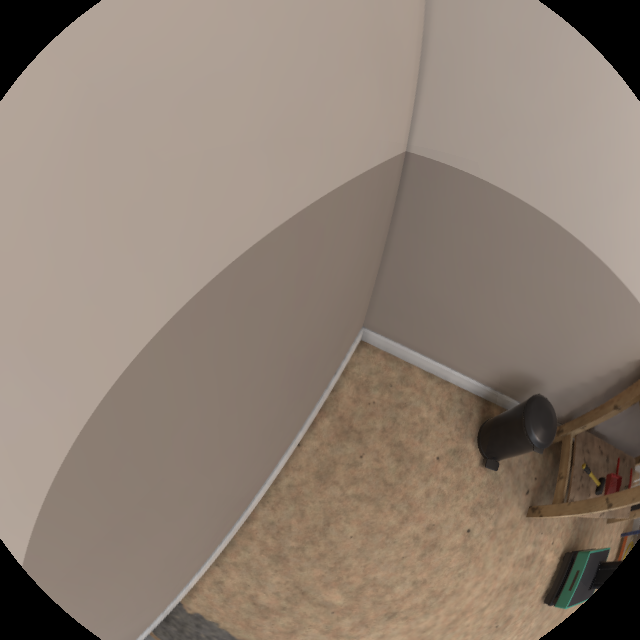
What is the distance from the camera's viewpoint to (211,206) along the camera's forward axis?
13.1cm

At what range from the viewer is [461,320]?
2.694 ft

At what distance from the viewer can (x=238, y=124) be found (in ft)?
0.36

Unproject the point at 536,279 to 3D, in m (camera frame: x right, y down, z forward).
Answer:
(0.705, -0.132, 0.520)

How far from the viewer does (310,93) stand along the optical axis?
5.45 inches

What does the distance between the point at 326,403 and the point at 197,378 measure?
3.028 feet

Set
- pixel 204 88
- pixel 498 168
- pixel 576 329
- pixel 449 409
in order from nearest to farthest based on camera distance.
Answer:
pixel 204 88
pixel 498 168
pixel 576 329
pixel 449 409

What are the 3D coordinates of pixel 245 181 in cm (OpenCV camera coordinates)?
(-5.5, -10.2, 14.5)

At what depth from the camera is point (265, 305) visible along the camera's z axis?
0.832ft

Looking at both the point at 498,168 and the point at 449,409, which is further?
the point at 449,409

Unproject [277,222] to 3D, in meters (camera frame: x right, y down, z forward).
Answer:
(-0.040, -0.092, 0.204)

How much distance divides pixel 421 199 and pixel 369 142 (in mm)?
389

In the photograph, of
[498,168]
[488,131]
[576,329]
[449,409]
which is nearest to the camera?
[488,131]

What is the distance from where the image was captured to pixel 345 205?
0.33 metres

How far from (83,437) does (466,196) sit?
0.84 metres

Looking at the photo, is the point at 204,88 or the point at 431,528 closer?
the point at 204,88

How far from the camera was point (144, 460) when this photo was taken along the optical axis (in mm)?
148

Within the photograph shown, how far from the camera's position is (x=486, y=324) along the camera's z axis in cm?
75.9

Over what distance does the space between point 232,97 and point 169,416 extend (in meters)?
0.25

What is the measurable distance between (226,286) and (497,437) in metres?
1.20

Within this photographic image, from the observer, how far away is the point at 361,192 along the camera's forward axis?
1.180 ft

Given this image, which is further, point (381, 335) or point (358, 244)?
point (381, 335)

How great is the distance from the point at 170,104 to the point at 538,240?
2.705ft
